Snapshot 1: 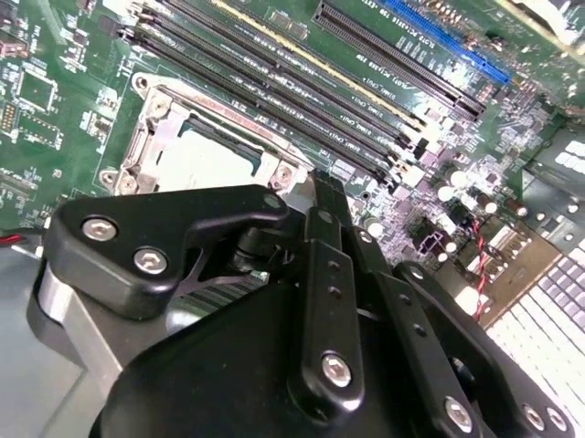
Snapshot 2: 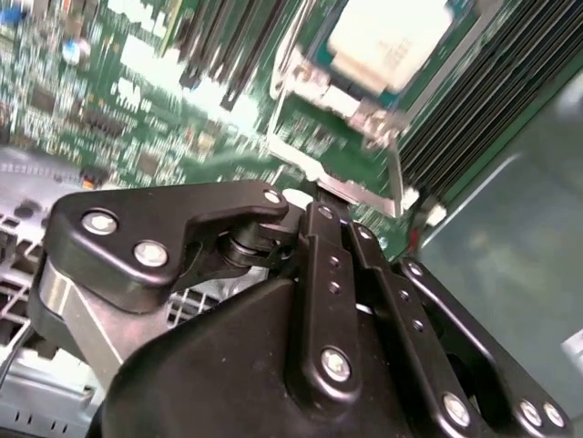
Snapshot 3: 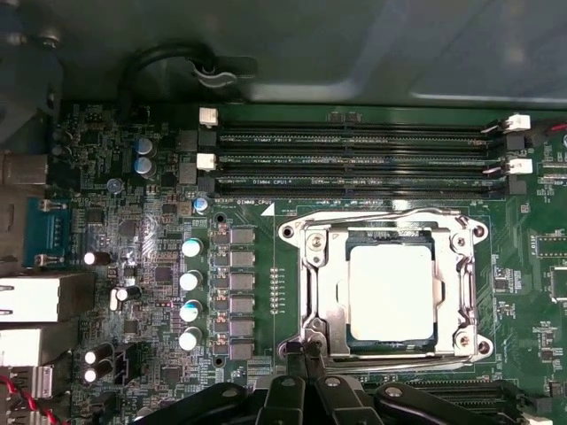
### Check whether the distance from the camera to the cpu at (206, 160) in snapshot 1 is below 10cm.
No

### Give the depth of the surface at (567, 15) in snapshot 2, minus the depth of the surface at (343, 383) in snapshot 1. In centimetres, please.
10

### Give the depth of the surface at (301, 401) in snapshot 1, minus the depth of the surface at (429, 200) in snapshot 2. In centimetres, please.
-13

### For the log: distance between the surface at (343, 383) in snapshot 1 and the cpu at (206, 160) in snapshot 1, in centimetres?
14

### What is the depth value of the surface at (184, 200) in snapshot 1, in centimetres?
10

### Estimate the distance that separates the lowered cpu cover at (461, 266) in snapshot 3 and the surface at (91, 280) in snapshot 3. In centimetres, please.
17

